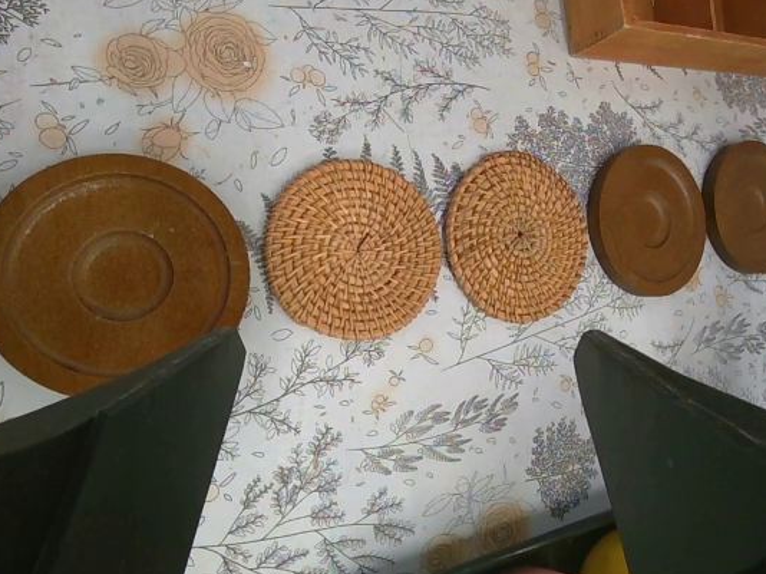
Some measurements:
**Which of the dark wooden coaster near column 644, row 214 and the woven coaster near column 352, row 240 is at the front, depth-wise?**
the woven coaster

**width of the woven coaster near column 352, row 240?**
around 98 millimetres

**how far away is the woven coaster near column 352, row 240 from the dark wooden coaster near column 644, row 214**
around 222 millimetres

